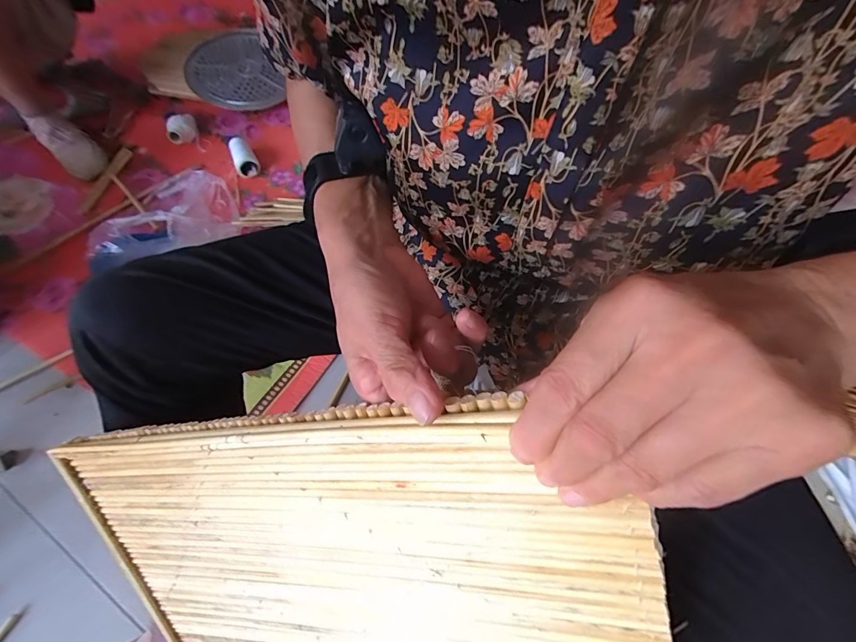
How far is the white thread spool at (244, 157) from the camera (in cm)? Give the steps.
Edge pixels: (232, 137), (253, 177)
Physical size: about 12.0 cm
Apparent size = sqrt((253 - 232)^2 + (177 - 137)^2) = 45 px
Focal length: about 380 px
Distance from the camera = focal length * physical size / apparent size = 380 * 12.0 / 45 = 101.3 cm
